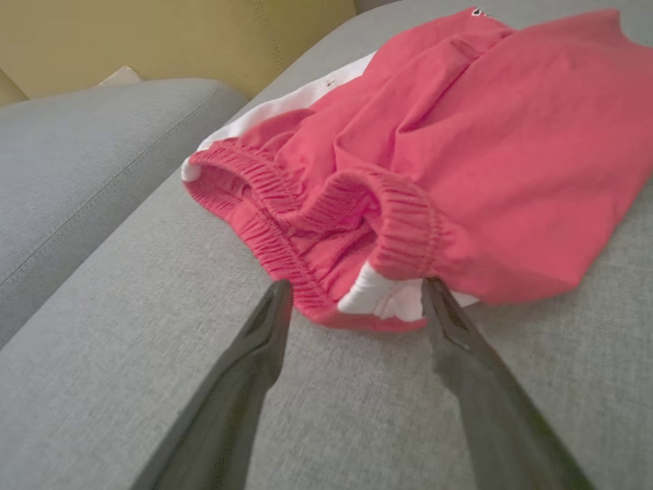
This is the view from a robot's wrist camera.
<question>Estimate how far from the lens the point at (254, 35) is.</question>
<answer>0.560 m</answer>
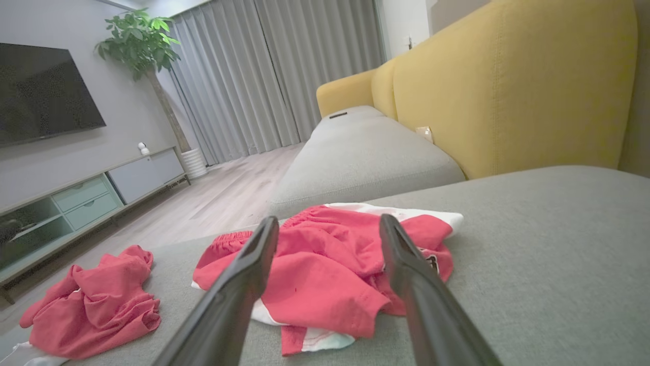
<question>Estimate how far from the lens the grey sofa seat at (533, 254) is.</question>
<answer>0.241 m</answer>
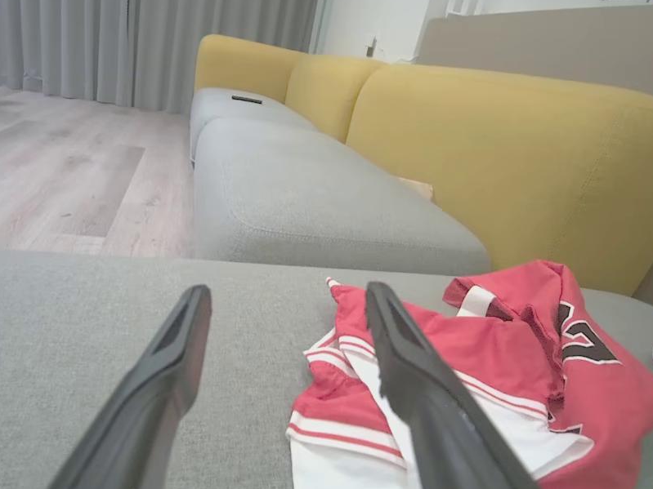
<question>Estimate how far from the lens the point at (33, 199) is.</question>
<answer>1.293 m</answer>
